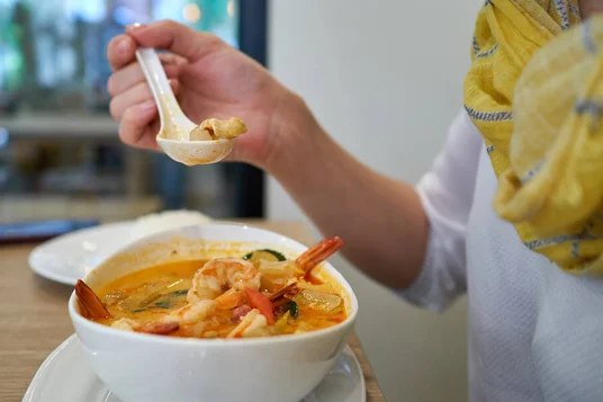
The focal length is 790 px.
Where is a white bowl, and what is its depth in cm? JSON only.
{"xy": [208, 362], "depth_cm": 41.1}
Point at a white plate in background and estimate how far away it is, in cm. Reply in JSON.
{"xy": [100, 244], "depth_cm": 73.3}
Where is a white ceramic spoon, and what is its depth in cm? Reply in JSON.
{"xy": [177, 119], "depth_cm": 61.0}
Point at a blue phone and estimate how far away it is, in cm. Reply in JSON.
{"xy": [19, 231], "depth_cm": 77.4}
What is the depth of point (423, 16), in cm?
102.0
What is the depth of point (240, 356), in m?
0.410
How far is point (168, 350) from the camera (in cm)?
41.0
